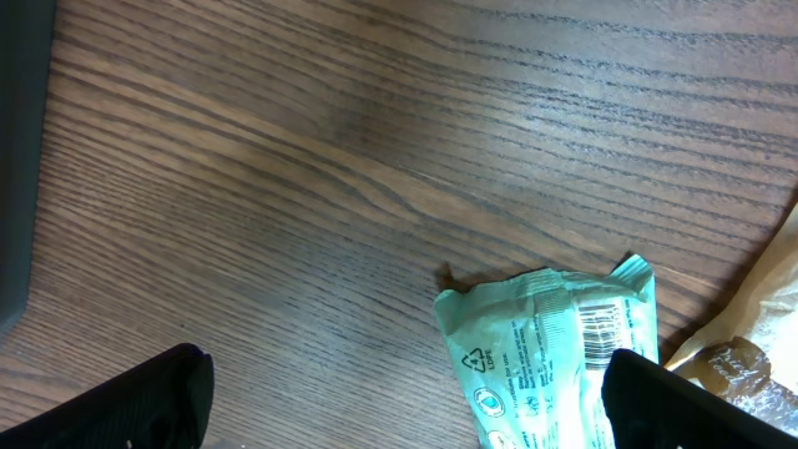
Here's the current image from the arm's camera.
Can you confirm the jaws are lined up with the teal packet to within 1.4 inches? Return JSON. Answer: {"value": false}
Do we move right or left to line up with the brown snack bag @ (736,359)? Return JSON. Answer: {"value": "right"}
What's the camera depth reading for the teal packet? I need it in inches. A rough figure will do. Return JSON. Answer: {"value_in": 6}
